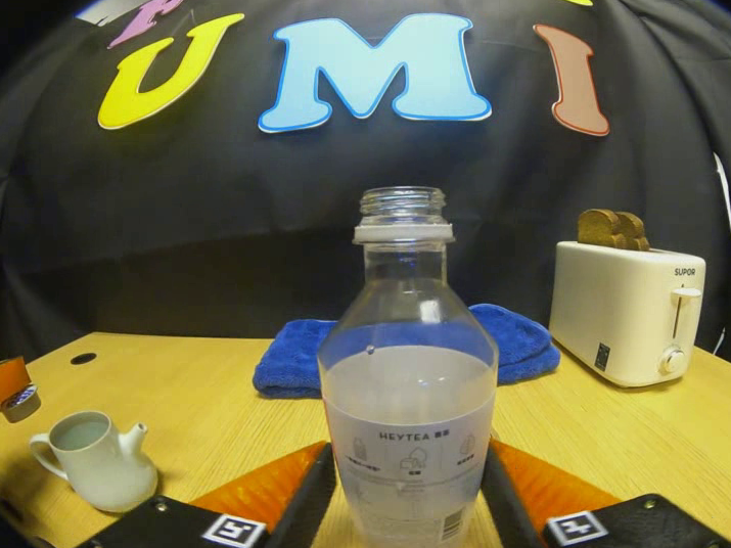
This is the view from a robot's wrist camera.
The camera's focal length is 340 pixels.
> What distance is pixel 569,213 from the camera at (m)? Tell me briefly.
The camera sees pixel 569,213 at a depth of 0.451 m.
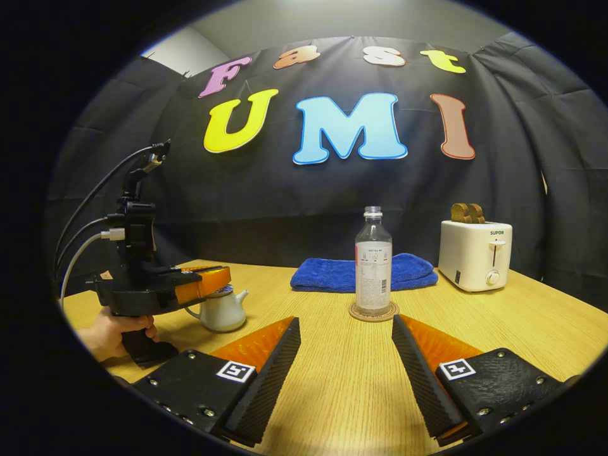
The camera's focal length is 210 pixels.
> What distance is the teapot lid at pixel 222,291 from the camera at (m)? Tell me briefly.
The camera sees the teapot lid at pixel 222,291 at a depth of 0.261 m.
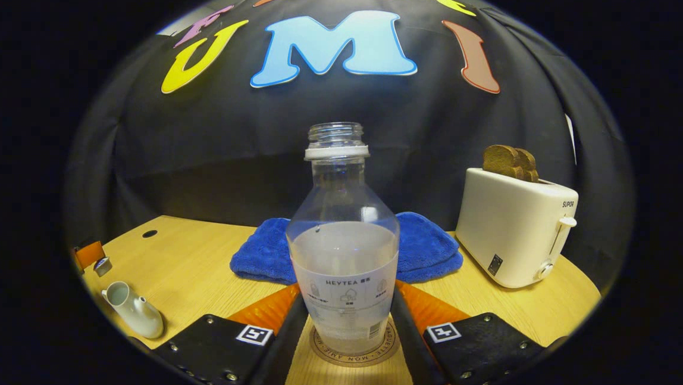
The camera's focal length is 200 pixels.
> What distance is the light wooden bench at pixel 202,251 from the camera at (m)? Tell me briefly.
The camera sees the light wooden bench at pixel 202,251 at a depth of 0.283 m.
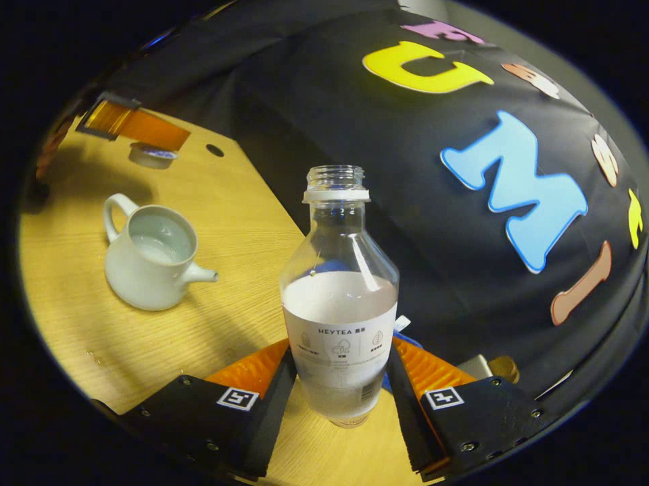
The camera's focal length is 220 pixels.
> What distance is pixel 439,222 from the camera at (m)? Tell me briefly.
The camera sees pixel 439,222 at a depth of 0.381 m.
